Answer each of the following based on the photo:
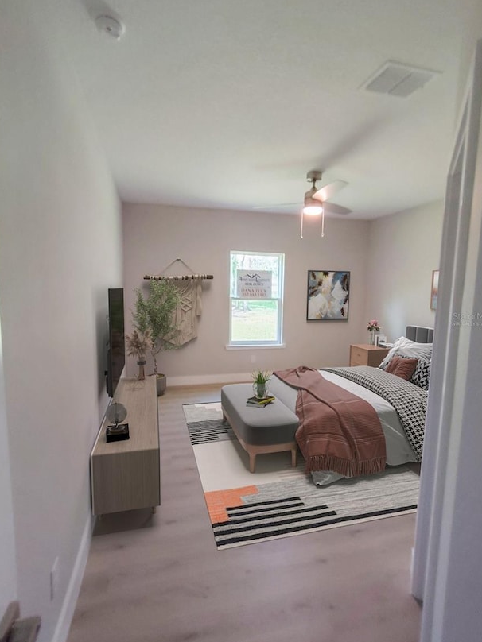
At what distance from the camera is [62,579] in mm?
1314

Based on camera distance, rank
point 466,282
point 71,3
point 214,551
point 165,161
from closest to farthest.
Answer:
point 466,282 < point 71,3 < point 214,551 < point 165,161

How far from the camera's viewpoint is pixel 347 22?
1.35 meters

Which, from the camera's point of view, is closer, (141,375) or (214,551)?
(214,551)

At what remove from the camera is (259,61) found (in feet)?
5.21

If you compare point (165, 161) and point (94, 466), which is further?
point (165, 161)

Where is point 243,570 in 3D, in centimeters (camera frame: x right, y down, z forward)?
(2, 136, 168)

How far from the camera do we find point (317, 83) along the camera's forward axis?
176 centimetres

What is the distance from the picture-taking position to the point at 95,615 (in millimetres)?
1433

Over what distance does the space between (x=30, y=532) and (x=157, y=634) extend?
2.80 feet

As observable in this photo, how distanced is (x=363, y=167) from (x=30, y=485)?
3.40m

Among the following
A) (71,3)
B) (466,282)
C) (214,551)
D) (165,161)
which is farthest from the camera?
(165,161)

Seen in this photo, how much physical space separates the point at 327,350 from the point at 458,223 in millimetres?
4594

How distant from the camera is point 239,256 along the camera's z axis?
494cm

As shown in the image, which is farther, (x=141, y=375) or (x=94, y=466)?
(x=141, y=375)

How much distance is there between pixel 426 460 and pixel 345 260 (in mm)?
4352

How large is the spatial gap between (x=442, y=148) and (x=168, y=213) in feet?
11.2

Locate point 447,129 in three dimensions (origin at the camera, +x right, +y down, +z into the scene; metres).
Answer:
(1.50, -1.40, 2.23)

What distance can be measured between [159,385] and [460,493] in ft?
12.9

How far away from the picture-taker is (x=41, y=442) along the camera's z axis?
111 centimetres

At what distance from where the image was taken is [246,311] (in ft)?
16.6

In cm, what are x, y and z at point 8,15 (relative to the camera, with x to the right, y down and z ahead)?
(-71, -94, 93)

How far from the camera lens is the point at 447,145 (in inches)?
98.2
